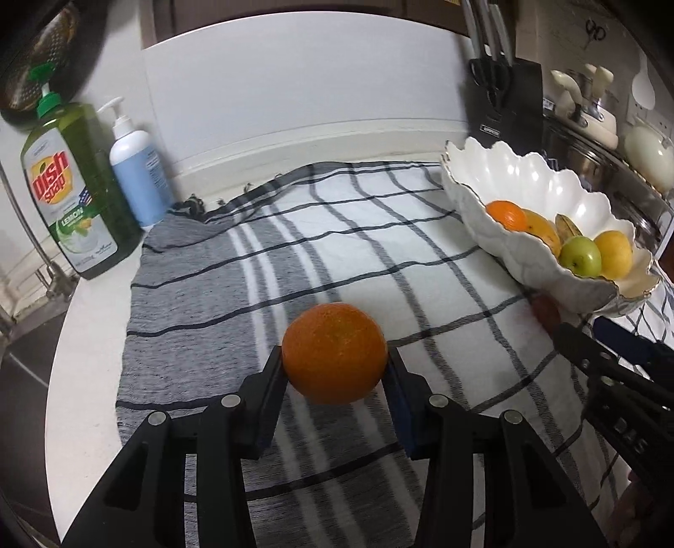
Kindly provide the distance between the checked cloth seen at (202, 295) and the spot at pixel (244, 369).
8.1 cm
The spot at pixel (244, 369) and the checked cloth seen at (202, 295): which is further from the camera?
The checked cloth seen at (202, 295)
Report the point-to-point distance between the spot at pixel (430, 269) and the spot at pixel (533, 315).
9.9 cm
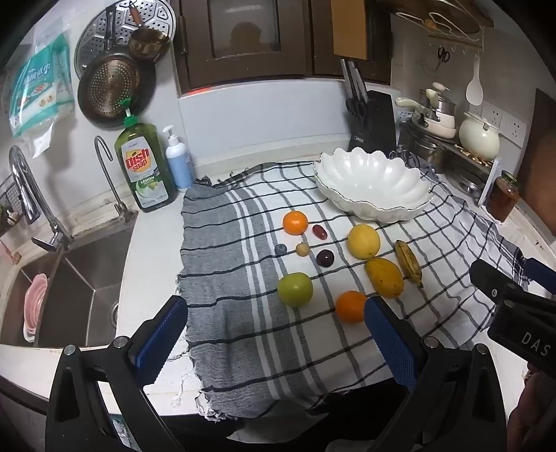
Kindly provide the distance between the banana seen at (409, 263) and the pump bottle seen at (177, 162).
55.0 cm
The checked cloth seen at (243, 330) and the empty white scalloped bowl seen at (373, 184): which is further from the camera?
The empty white scalloped bowl
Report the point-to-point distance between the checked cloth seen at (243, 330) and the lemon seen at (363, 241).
22.2 cm
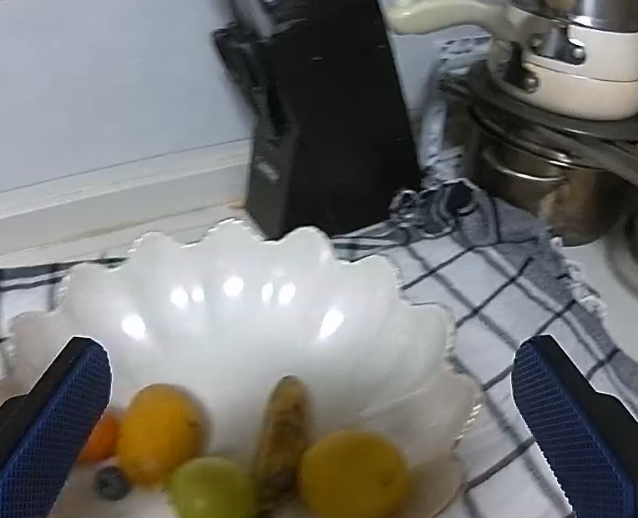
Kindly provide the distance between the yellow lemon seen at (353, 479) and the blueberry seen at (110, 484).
14.2 cm
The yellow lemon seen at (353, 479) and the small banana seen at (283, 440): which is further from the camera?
The small banana
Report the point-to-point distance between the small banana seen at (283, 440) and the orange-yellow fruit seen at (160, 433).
7.0 cm
